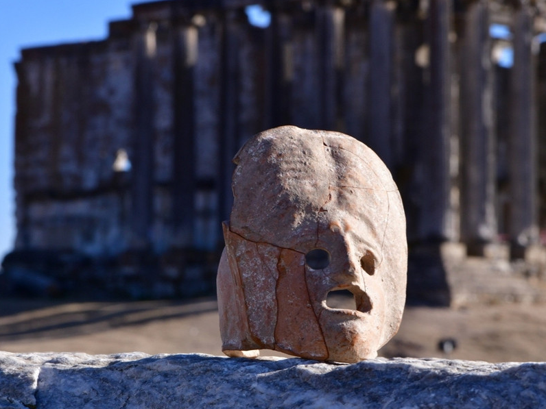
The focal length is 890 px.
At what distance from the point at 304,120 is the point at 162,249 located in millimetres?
4815

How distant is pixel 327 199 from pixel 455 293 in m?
12.8

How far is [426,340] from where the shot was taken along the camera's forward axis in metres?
13.5

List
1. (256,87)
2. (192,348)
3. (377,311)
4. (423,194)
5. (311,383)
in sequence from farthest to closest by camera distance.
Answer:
1. (256,87)
2. (423,194)
3. (192,348)
4. (377,311)
5. (311,383)

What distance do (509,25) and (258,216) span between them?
18608 millimetres

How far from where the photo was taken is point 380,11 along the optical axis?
19194 mm

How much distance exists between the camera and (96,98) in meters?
26.5

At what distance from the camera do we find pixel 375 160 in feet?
15.3

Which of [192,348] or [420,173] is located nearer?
[192,348]

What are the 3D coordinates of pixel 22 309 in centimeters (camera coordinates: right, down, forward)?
(-489, 205, 1724)

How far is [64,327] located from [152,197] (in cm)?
741

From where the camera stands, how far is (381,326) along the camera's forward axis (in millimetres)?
4474

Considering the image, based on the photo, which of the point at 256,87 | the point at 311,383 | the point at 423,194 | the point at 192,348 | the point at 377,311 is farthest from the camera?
the point at 256,87

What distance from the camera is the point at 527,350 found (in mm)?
13353

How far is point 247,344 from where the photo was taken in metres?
4.46

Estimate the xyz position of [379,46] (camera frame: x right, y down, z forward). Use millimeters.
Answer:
(2303, -3408, 19176)

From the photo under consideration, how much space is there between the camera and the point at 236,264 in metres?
4.45

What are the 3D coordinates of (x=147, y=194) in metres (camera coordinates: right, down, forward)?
(-3.08, -0.25, 21.76)

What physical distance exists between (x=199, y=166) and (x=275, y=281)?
2022cm

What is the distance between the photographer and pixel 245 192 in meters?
4.38

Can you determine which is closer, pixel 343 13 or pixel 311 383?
pixel 311 383

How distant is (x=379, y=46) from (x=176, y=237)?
22.2 feet

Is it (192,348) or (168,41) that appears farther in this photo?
(168,41)
